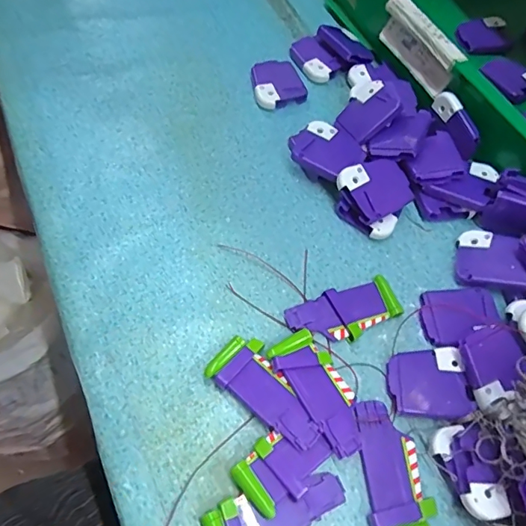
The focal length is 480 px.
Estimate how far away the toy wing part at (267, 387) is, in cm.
34.2
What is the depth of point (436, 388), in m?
0.35
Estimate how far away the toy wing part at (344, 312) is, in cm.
37.8
